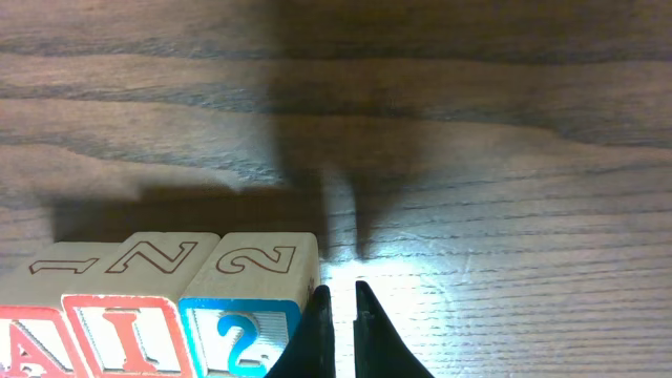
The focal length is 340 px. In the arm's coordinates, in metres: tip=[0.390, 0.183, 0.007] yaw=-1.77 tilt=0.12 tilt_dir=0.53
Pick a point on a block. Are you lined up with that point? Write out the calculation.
Block: pixel (248, 292)
Going straight down, the gripper lands at: (336, 280)
Offset right in the image ≈ -0.019 m
Offset up in the image ≈ 0.013 m (measured in the arm's xy plane; from this camera angle, the point appears below the landing spot)
Image right, in the arm's axes = (cos(yaw), sin(yaw)) = (cos(-1.77), sin(-1.77)) = (-0.198, -0.980)
Image up, in the arm's axes = (-sin(yaw), cos(yaw)) = (0.980, -0.198)
Move = offset right · image right + offset up · image up = -0.019 · (-0.198, -0.980) + 0.013 · (0.980, -0.198) = (0.017, 0.016) m
New position = tip + move = (0.390, 0.183) + (0.017, 0.016) = (0.407, 0.199) m
Distance to move = √(0.017² + 0.016²) = 0.023 m
Lined up (within 0.02 m)? 0.023 ≥ 0.02, so no
